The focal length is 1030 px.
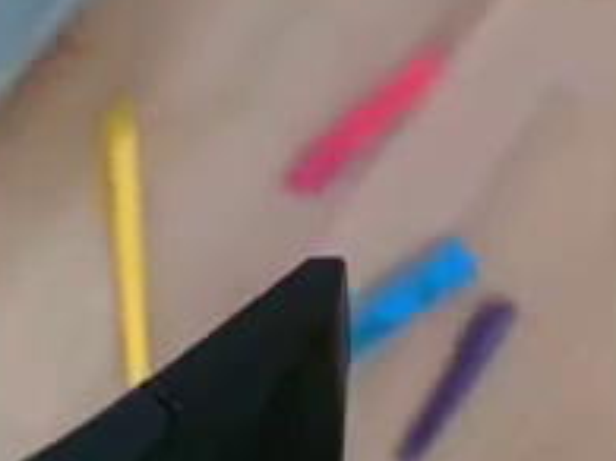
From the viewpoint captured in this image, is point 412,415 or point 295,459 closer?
point 295,459

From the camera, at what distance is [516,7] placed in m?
0.442

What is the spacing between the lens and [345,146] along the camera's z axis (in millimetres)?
428

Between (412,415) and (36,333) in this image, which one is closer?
(36,333)

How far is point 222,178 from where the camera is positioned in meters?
0.428

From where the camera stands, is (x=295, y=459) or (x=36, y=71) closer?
(x=295, y=459)

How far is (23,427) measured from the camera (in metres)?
0.429

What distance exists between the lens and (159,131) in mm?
419

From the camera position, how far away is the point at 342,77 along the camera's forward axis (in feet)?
1.414

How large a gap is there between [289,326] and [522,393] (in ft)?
1.329

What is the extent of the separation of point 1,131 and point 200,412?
0.355 meters

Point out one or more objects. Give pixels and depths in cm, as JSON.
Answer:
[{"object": "yellow marker", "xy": [121, 232], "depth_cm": 41.7}, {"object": "blue marker", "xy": [412, 288], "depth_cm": 43.7}]

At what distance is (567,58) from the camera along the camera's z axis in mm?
451

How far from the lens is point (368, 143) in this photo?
1.427 feet

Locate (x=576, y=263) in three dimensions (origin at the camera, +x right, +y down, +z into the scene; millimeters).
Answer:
(125, 15, 469)

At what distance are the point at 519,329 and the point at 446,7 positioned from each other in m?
0.151

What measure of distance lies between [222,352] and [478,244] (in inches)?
15.07

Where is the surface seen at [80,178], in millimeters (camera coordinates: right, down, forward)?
(-88, -21, 416)
